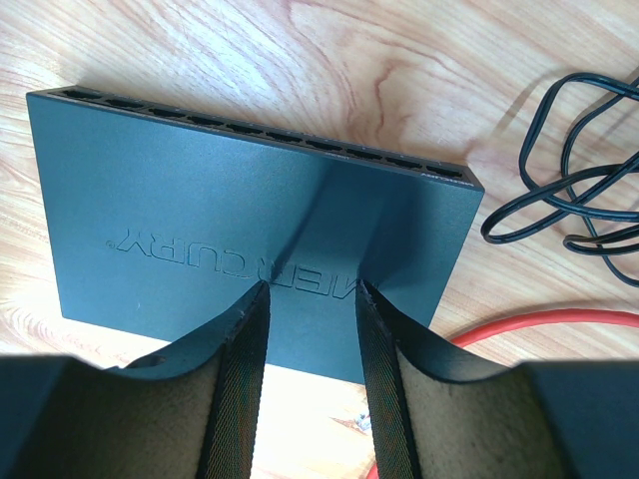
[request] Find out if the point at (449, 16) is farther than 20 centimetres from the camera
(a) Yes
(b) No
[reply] b
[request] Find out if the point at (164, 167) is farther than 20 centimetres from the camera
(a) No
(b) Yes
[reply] a
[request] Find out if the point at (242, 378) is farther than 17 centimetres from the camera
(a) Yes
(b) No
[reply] b
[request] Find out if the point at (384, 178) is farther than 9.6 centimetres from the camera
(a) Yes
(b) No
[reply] a
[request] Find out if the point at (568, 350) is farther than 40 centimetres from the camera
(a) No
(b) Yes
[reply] a
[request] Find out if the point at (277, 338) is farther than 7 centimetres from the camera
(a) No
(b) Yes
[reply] b
